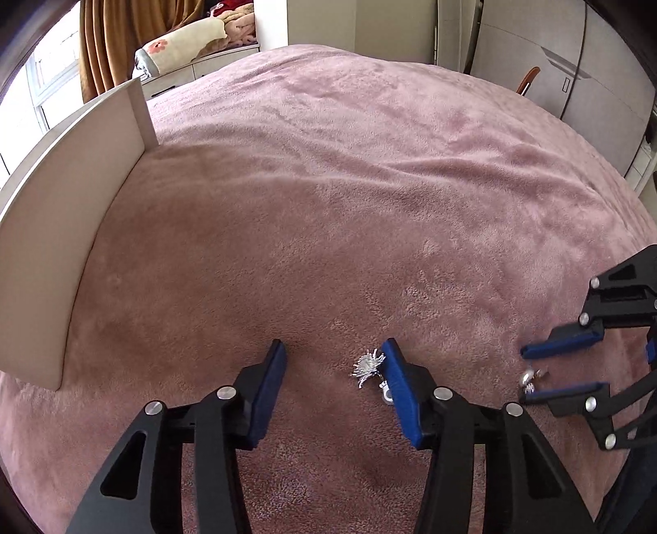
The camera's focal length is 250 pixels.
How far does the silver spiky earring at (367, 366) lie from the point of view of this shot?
0.11 metres
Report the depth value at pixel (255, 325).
0.12 metres
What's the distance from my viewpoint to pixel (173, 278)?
0.13 metres
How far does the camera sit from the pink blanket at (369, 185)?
0.17 metres
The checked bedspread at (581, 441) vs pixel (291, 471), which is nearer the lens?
This photo doesn't show any checked bedspread.
